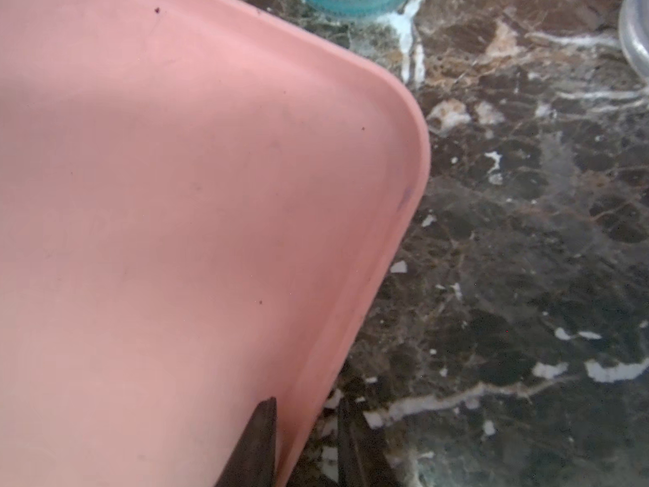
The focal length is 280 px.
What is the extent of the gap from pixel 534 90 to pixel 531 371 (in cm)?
9.9

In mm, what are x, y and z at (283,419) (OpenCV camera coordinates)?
(-15, 57, 95)

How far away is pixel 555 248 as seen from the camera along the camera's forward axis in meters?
0.108

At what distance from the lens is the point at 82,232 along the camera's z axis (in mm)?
105

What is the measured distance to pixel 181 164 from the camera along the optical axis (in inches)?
4.34

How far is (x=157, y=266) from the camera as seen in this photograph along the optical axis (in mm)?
104

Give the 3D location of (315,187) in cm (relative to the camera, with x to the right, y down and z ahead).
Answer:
(-0.4, -2.0, 11.0)

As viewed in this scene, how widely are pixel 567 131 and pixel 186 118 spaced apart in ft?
0.488

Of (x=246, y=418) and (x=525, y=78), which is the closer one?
(x=246, y=418)

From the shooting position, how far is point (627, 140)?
0.114 meters

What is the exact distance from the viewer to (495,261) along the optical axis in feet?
0.353

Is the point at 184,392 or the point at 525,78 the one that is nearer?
the point at 184,392

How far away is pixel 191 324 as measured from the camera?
0.330 ft

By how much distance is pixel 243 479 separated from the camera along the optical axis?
5.8cm

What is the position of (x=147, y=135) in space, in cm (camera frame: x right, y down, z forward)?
(-7.3, -4.1, 11.2)

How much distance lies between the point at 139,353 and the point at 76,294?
34 millimetres

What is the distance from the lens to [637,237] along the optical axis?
10.9 centimetres

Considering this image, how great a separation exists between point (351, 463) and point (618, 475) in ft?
0.329

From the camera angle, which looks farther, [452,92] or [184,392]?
[452,92]

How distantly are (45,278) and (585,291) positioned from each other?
0.664 ft

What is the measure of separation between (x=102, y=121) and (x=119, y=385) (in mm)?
100
